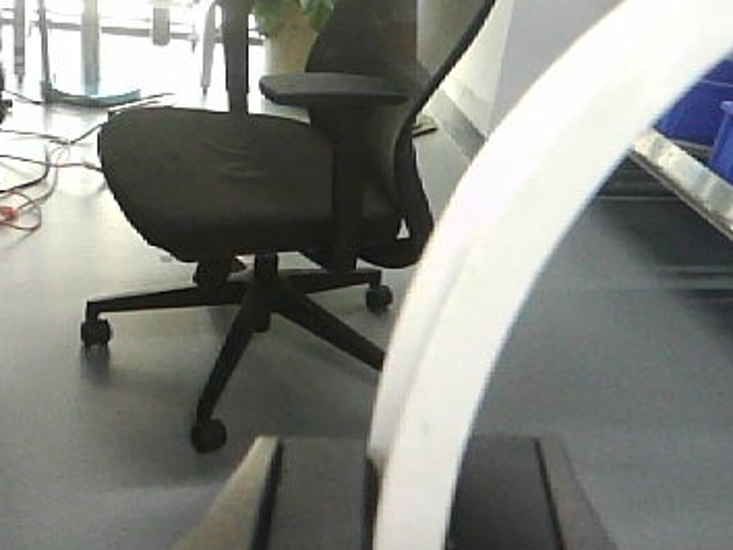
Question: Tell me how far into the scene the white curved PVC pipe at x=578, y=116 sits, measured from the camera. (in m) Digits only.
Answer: 0.085

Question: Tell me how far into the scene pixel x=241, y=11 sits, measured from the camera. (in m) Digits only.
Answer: 1.884

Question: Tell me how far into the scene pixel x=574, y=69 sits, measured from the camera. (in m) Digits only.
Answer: 0.088

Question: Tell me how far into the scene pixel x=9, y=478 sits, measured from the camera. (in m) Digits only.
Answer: 1.638

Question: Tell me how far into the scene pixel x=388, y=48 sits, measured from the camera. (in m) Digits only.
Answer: 1.739

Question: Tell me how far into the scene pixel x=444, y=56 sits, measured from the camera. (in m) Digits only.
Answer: 1.634

